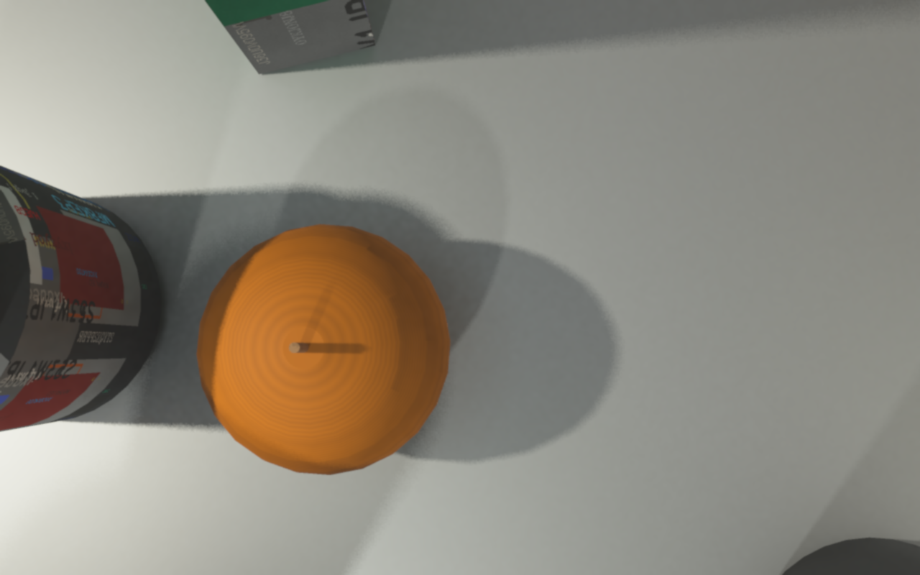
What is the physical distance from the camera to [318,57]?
25.2 centimetres

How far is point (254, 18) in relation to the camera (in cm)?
21.6

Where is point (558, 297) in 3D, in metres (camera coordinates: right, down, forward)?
(0.034, 0.003, 0.248)

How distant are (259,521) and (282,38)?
0.515ft

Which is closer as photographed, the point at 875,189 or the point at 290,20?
the point at 290,20

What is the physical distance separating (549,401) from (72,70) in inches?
7.89

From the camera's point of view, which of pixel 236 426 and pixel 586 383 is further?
pixel 586 383

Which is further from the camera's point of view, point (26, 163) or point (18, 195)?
point (26, 163)

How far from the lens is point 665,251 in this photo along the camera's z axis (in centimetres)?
24.9

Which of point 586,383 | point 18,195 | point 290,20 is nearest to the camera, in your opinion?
point 18,195

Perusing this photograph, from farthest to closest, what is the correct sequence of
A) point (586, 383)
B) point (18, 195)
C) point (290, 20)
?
point (586, 383)
point (290, 20)
point (18, 195)

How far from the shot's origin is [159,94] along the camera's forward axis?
25.4 cm

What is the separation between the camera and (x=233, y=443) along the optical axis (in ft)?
0.80

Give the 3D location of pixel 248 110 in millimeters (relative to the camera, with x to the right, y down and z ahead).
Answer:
(-73, -61, 254)

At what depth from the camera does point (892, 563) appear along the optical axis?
21.5 cm

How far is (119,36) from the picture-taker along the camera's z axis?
256mm

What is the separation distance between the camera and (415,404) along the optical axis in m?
0.19

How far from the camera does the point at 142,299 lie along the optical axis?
0.23 metres

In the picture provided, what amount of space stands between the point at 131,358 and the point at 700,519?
191 millimetres

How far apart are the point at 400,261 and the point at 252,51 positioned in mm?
93

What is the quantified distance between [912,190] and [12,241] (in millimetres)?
272

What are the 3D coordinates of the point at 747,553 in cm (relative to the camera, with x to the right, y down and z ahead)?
(9.5, 8.8, 24.1)

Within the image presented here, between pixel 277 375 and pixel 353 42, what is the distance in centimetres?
12.5
